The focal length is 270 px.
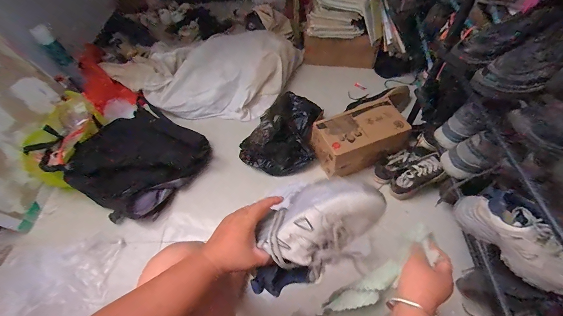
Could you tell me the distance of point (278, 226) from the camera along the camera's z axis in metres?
0.420

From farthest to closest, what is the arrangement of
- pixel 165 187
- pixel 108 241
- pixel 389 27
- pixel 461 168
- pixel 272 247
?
pixel 389 27 > pixel 165 187 > pixel 108 241 > pixel 461 168 > pixel 272 247

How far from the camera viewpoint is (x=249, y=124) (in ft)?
3.904

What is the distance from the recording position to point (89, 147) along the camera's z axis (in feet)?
3.422

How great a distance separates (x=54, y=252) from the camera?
92.3 centimetres

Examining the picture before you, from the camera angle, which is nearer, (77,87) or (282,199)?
(282,199)

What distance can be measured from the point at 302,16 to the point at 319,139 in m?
0.737

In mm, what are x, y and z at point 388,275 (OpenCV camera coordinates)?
(174, 192, 438)

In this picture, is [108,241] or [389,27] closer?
[108,241]

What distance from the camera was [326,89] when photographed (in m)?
1.379

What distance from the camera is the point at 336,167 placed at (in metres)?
0.938

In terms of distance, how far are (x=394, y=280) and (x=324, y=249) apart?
134 mm

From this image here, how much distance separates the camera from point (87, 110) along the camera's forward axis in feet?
4.008

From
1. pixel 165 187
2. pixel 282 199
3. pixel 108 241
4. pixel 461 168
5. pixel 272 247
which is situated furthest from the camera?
pixel 165 187

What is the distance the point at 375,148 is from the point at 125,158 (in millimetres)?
974

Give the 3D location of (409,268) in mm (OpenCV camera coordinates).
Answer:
(197, 171, 414)

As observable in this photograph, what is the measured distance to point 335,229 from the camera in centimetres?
40.1

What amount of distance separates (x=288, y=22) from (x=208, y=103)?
0.608 meters

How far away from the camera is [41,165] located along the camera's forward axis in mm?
1007

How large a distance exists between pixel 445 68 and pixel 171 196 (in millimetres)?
1100

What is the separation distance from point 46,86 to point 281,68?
947mm

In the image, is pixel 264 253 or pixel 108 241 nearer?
pixel 264 253

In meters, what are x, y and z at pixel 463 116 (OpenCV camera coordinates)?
(0.467, -0.107, 0.688)
